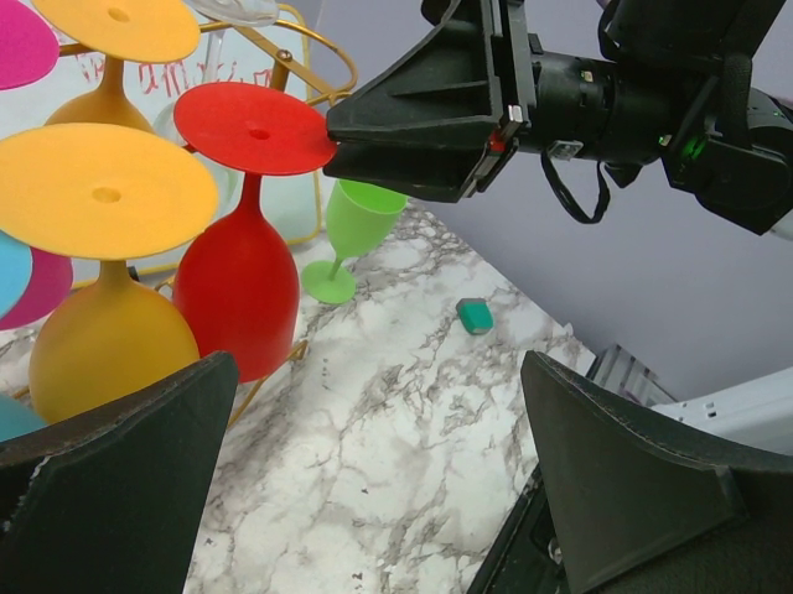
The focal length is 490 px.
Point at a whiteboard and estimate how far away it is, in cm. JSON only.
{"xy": [155, 86], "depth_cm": 49.0}
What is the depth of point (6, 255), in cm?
14.4
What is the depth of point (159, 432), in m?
0.101
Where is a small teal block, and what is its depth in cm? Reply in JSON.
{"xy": [475, 314], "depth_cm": 70.6}
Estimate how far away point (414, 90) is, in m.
0.238
